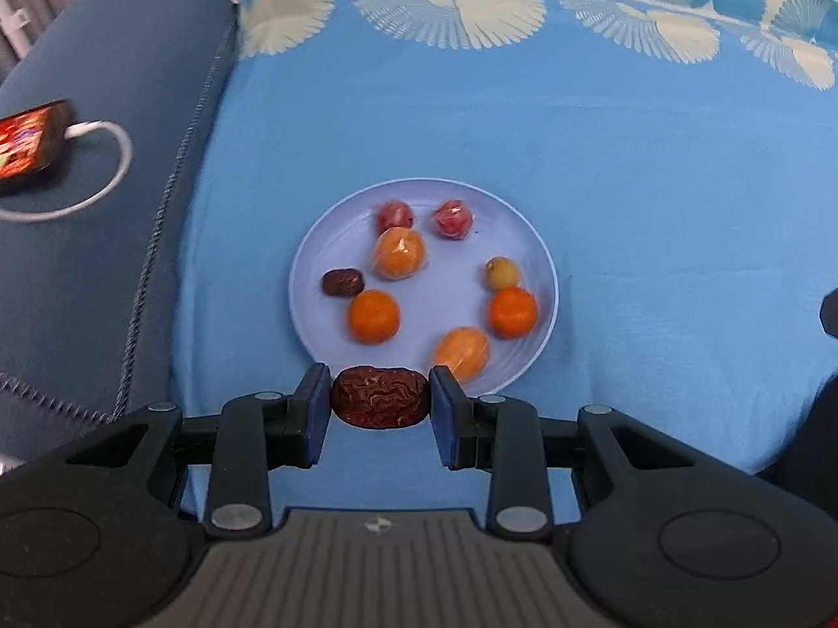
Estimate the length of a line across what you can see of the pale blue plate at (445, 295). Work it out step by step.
Real size ≈ 20.3 cm
Opposite edges: (293, 261), (557, 303)
Size in pixels = √((557 - 293)² + (303 - 261)²) = 267 px
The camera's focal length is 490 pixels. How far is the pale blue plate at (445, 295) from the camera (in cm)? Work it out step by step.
Distance from the camera = focal length · real size / size in pixels = 490 · 20.3 / 267 = 37.3 cm
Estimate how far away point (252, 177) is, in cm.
44.8
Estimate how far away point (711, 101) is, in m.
0.494
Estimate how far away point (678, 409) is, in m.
0.306
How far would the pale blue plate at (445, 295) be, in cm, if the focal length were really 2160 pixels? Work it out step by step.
Distance from the camera = focal length · real size / size in pixels = 2160 · 20.3 / 267 = 164.2 cm
